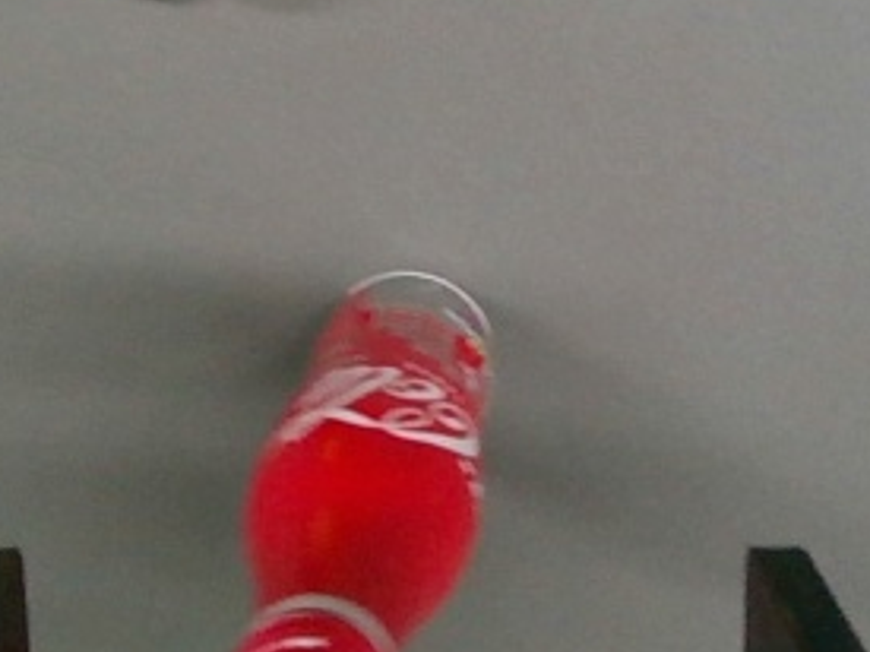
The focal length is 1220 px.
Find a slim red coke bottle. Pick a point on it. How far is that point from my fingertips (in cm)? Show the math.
Where the fingertips would meet: pixel (371, 573), depth: about 15.5 cm
Slim red coke bottle: pixel (365, 485), depth: about 24.2 cm
Ahead = object depth - fingertip depth = 24.2 - 15.5 = 8.7 cm
Right of the fingertips: about -0.7 cm
Down from the fingertips: about 1.3 cm
Total distance = sqrt(ahead^2 + right^2 + down^2) = sqrt(8.7^2 + (-0.7)^2 + 1.3^2) = 8.8 cm
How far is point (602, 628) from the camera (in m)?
0.387
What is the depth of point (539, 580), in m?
0.384
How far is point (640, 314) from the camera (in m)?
0.367
